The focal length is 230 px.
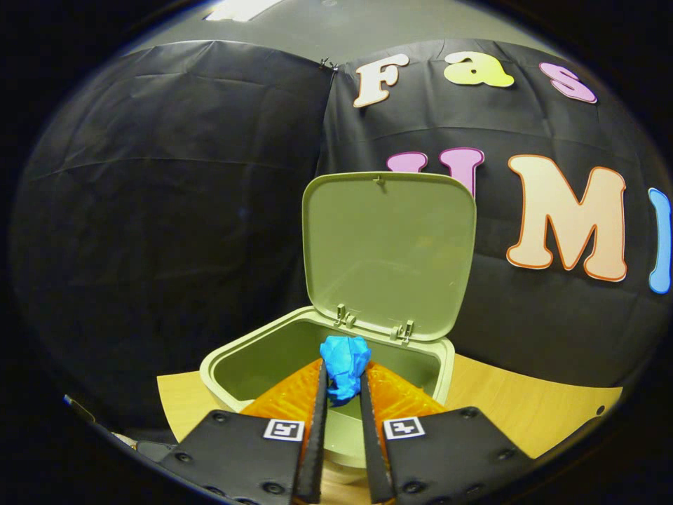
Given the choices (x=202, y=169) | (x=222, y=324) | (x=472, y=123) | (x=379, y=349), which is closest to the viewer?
(x=379, y=349)

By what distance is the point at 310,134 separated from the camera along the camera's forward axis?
863 millimetres

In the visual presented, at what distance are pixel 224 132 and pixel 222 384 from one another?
0.773 meters

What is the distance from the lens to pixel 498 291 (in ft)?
1.520

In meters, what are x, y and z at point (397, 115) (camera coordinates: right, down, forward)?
(0.213, -0.565, 0.640)

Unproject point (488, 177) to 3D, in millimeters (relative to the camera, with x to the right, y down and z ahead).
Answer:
(399, -231, 455)

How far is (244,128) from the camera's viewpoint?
0.621 m

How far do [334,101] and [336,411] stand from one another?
1.279 metres

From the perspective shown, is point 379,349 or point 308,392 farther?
point 379,349

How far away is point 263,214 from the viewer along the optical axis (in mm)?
767

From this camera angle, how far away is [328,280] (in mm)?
273

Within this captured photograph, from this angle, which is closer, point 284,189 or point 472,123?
point 472,123

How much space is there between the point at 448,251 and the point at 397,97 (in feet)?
2.625

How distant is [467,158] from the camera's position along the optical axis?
492 millimetres

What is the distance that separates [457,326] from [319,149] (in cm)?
96.5

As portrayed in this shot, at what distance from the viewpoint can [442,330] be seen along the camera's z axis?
218mm

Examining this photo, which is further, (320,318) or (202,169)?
(202,169)

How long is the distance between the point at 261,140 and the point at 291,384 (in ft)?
2.767

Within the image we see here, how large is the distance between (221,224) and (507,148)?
897mm

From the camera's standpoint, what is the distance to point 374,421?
0.062m

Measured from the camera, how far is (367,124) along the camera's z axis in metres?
0.741

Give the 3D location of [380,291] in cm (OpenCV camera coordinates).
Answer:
(4.9, 4.9, 24.4)

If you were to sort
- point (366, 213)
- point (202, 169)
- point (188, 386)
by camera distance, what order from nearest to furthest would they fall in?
point (366, 213) → point (188, 386) → point (202, 169)
